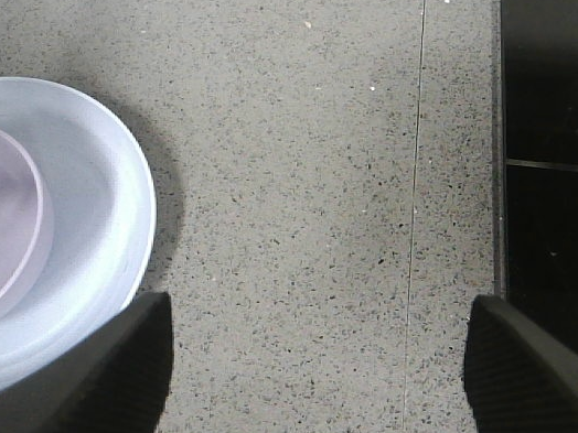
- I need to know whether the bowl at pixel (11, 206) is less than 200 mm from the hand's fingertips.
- no
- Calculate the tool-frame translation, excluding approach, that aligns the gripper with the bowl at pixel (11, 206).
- 199 mm to the left, 60 mm down
